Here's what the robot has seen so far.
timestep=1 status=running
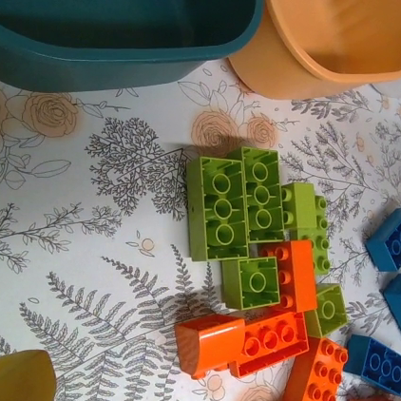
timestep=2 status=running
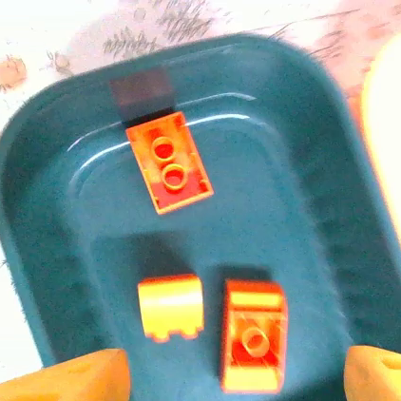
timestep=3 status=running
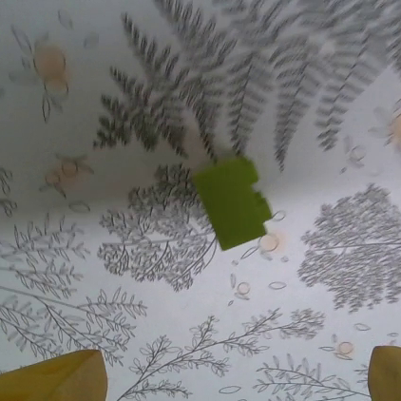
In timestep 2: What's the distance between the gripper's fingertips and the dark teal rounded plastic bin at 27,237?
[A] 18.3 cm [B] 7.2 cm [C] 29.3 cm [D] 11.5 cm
D
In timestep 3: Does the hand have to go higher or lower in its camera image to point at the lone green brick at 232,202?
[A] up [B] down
A
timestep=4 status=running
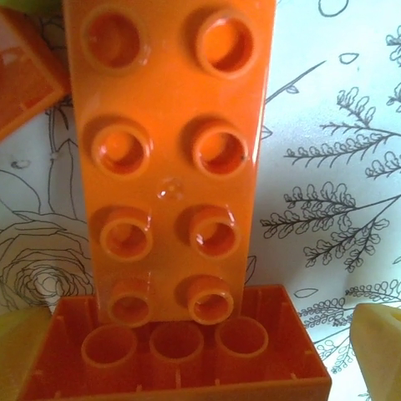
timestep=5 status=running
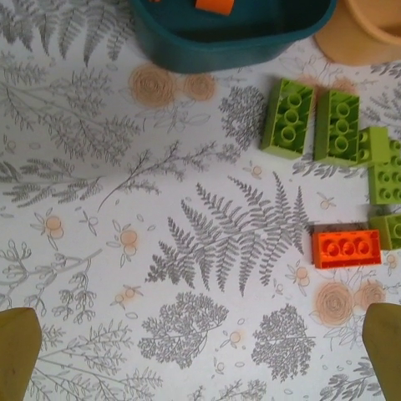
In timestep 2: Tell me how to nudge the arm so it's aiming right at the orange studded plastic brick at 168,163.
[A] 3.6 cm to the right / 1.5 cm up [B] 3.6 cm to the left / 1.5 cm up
B
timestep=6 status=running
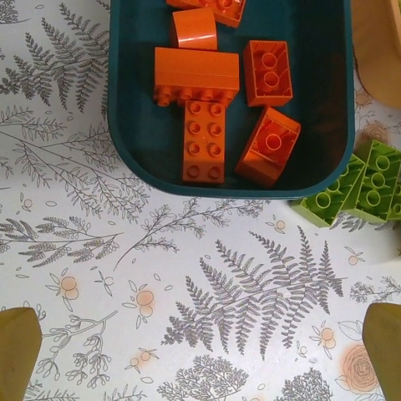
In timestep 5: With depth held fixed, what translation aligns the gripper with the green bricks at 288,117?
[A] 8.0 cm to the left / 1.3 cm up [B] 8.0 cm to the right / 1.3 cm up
B
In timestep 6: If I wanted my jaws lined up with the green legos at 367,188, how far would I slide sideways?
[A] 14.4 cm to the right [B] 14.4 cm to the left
A
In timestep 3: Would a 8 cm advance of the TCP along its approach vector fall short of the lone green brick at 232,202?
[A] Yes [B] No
B
